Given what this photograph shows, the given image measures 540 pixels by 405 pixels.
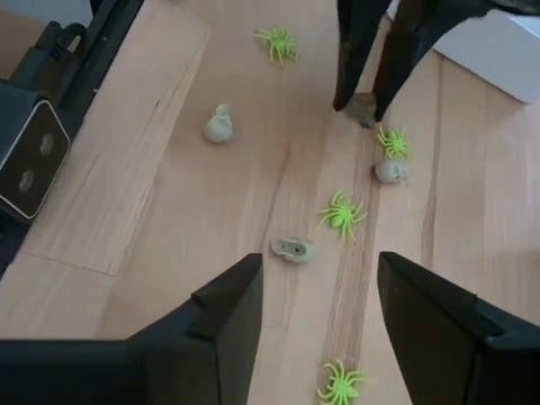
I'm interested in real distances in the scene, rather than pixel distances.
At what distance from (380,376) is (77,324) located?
0.165 m

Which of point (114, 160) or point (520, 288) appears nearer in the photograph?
point (114, 160)

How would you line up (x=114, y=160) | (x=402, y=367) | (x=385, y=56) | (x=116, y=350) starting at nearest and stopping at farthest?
(x=116, y=350)
(x=402, y=367)
(x=114, y=160)
(x=385, y=56)

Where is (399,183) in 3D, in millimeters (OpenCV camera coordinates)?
(93, -13, 256)

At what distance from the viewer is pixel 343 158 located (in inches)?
9.70

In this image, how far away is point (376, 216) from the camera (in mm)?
241

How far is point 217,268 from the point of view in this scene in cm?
19.8

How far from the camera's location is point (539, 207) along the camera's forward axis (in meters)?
0.299

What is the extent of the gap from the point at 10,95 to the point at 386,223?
21.1 centimetres

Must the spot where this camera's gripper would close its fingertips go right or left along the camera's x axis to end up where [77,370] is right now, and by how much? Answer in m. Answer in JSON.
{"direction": "left", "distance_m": 0.034}

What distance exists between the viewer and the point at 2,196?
13.9 cm

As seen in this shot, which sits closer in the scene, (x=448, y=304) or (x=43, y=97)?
(x=448, y=304)

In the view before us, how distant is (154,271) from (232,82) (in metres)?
0.127

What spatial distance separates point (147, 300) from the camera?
0.600 ft

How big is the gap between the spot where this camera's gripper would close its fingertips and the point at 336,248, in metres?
0.120

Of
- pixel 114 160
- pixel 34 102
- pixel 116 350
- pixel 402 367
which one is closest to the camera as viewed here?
pixel 116 350

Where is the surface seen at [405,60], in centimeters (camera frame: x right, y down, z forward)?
(7.6, -8.0, 20.1)

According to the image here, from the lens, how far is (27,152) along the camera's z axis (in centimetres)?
14.7

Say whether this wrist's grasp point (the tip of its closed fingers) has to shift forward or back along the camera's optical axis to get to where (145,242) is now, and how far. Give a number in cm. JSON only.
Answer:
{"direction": "forward", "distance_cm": 8.2}

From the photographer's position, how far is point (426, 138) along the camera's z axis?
0.278 m

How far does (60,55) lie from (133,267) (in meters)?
0.107

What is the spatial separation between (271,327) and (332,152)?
12.0 cm

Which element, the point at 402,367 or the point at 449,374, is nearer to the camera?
the point at 449,374

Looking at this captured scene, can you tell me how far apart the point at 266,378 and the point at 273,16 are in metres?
0.238

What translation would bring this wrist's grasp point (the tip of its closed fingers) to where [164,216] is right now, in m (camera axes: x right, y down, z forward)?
(-0.071, -0.011, 0.089)

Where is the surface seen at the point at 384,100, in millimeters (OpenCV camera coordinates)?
(69, -61, 216)

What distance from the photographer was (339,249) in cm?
22.5
